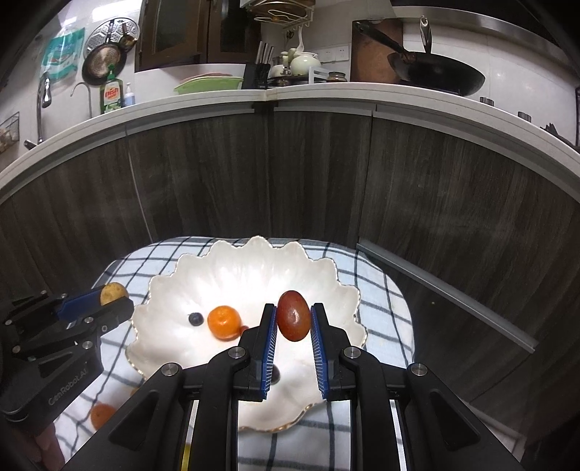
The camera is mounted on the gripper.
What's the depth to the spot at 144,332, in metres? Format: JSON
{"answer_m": 0.220}

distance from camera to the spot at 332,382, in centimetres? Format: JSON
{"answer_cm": 6.3}

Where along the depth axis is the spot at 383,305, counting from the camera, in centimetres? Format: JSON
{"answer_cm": 32.1}

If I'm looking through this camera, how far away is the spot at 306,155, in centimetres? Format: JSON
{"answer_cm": 59.8}

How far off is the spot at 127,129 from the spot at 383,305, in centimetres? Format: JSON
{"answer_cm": 68.2}

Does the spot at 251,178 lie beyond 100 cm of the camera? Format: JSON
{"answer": false}

